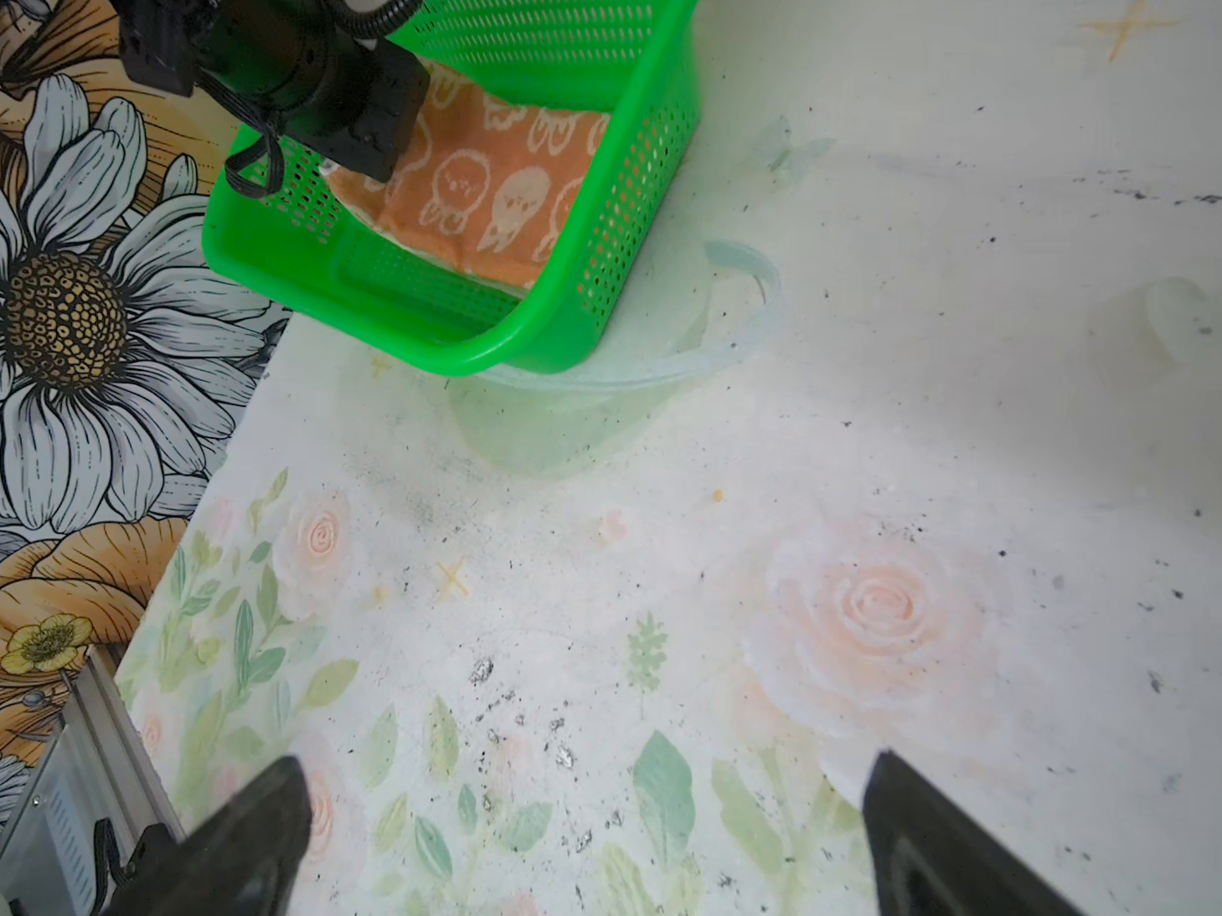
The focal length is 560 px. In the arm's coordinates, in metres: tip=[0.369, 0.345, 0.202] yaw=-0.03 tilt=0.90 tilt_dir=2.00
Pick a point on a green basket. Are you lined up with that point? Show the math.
Green basket: at (559, 19)
Spot straight below the gripper: (788, 706)
Error right in the image ≈ -0.092 m
Error up in the image ≈ 0.399 m
Image right, in the arm's axes = (cos(yaw), sin(yaw)) = (cos(-0.03), sin(-0.03)) = (1.000, -0.030)
Image up, in the arm's axes = (-sin(yaw), cos(yaw)) = (0.030, 1.000)
Move = error right * image right + error up * image up = -0.092 * (1.000, -0.030) + 0.399 * (0.030, 1.000) = (-0.080, 0.402) m
Goal = tip + move = (0.369, 0.345) + (-0.080, 0.402) = (0.289, 0.747) m
Distance to move = sqrt((-0.080)^2 + 0.402^2) = 0.410 m
Lined up (within 0.02 m)? 0.410 >= 0.02, so no
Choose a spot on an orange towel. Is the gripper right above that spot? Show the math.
Orange towel: at (475, 200)
Spot straight below the gripper: (788, 706)
Error right in the image ≈ -0.172 m
Error up in the image ≈ 0.308 m
Image right, in the arm's axes = (cos(yaw), sin(yaw)) = (cos(-0.03), sin(-0.03)) = (1.000, -0.030)
Image up, in the arm's axes = (-sin(yaw), cos(yaw)) = (0.030, 1.000)
Move = error right * image right + error up * image up = -0.172 * (1.000, -0.030) + 0.308 * (0.030, 1.000) = (-0.163, 0.313) m
Goal = tip + move = (0.369, 0.345) + (-0.163, 0.313) = (0.206, 0.658) m
Distance to move = sqrt((-0.163)^2 + 0.313^2) = 0.353 m
Lined up (within 0.02 m)? 0.353 >= 0.02, so no
